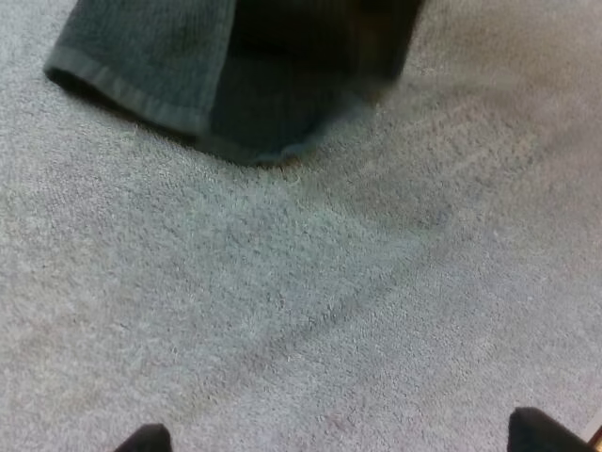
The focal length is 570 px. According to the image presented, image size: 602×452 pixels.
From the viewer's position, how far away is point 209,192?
0.327m

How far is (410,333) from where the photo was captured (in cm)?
32.6

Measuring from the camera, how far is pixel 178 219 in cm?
31.4

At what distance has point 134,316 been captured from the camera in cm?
28.6

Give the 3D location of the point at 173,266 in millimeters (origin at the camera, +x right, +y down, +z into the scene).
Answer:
(-74, 16, 302)

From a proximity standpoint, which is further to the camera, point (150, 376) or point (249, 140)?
point (249, 140)

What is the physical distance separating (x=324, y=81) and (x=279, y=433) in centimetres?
22.8

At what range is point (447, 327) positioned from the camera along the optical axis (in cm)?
33.5

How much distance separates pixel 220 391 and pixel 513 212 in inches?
9.05

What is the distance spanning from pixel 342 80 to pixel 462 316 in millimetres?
176

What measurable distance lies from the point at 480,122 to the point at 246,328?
0.235m

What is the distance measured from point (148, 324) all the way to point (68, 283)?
0.142 feet

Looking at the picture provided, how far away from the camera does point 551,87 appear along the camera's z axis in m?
0.462

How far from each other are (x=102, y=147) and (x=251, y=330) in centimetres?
13.2

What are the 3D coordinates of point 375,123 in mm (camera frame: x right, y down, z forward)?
(42, -76, 386)

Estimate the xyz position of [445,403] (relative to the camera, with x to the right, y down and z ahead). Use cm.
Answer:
(7.2, 9.1, 31.4)

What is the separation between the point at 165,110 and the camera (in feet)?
1.062

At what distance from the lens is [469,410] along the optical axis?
1.041ft

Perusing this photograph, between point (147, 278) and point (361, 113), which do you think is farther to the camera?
point (361, 113)

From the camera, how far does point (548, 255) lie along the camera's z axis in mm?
384

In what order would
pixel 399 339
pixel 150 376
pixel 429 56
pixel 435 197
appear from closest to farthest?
pixel 150 376, pixel 399 339, pixel 435 197, pixel 429 56

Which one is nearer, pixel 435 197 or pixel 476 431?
pixel 476 431

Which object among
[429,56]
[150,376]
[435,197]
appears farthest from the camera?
[429,56]
